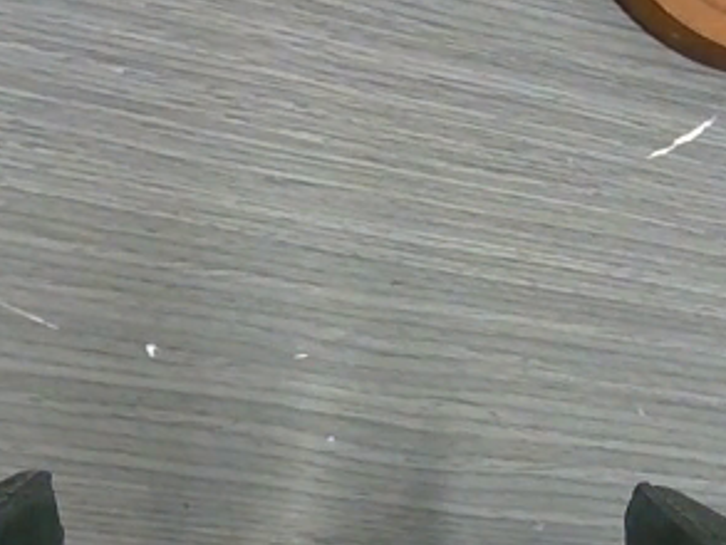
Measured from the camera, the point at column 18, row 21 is 25.2 centimeters away.
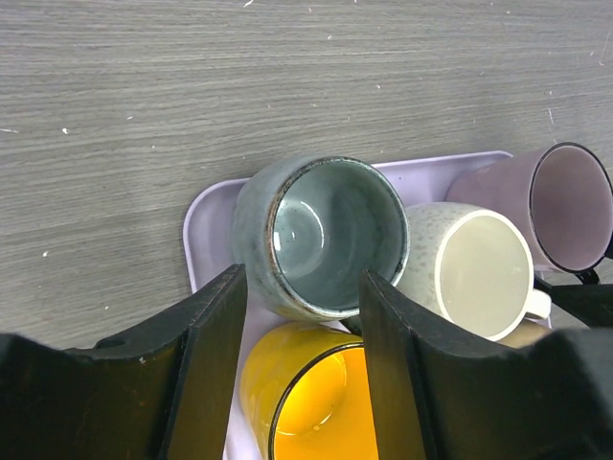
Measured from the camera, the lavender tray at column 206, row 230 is 24.1 centimeters away.
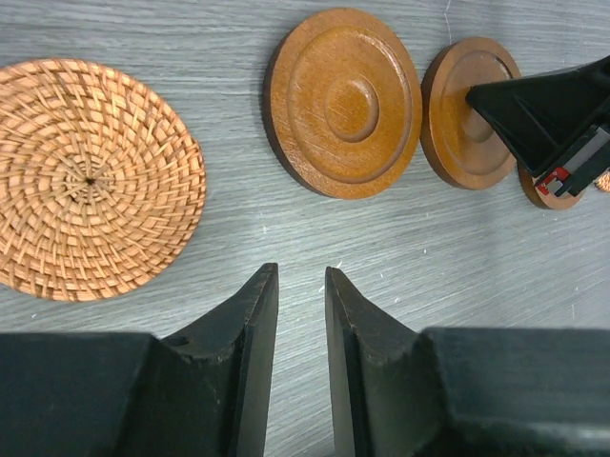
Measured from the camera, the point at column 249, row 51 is 19.8 centimeters away.
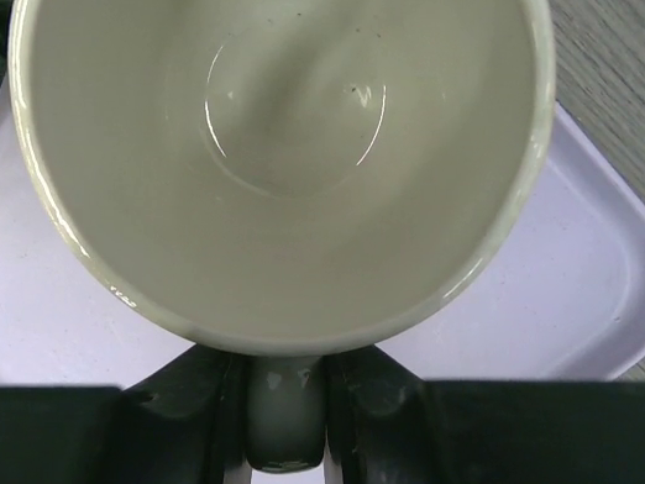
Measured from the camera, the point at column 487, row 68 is 9.4 centimeters away.
